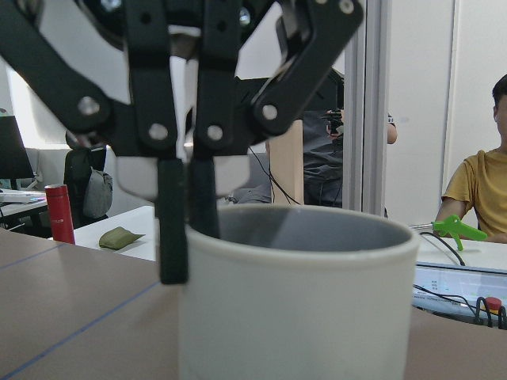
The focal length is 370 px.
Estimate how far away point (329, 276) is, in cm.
9.3
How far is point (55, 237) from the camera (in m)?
1.187
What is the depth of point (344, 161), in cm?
57.2
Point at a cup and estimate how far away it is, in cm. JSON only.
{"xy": [299, 293], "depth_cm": 9.3}
